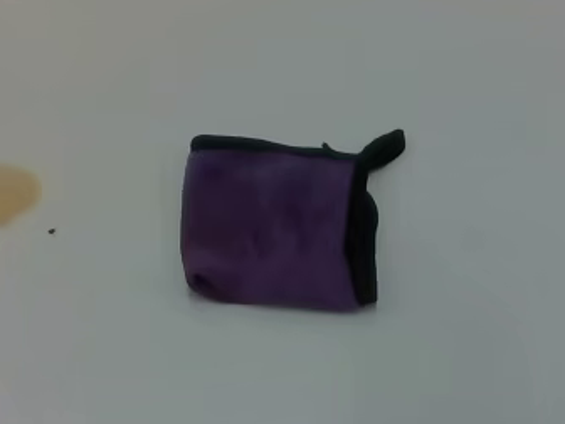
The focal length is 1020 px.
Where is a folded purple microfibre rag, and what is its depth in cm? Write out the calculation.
Position in the image: (278, 226)
Opposite edges: (183, 210), (377, 221)
Size in pixels = sqrt((377 - 183)**2 + (221 - 210)**2) = 194 px
True size ~ 11.0 cm
Distance from the camera = focal length * true size / size in pixels = 1020 * 11.0 / 194 = 57.8 cm
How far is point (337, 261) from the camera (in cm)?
55.8
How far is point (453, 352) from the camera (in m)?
0.56
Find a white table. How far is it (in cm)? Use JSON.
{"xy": [478, 418], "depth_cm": 53.6}
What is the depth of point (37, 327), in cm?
55.8
